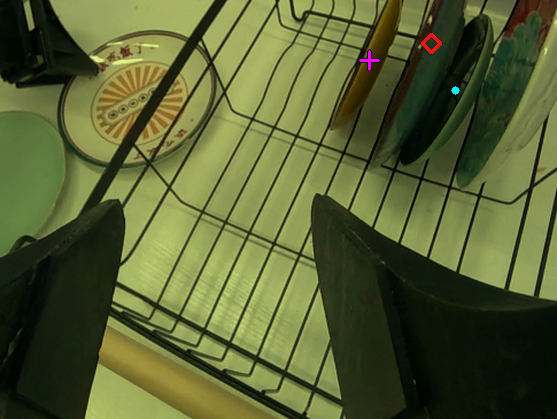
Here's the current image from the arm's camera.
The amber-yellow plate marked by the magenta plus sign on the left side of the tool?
no
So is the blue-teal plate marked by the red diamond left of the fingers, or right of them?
right
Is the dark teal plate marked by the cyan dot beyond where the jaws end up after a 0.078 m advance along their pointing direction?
yes
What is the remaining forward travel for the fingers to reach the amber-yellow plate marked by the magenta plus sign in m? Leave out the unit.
0.228
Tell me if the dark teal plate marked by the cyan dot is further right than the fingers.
yes
